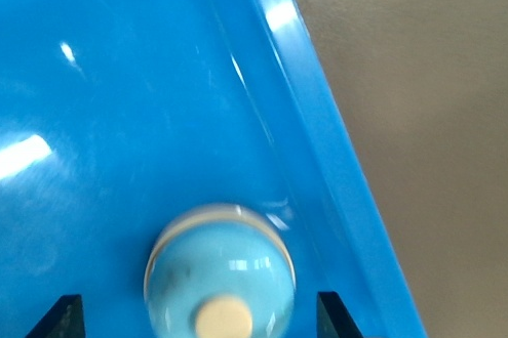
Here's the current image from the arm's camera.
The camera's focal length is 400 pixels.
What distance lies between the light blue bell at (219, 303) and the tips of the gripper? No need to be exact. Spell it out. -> Two centimetres.
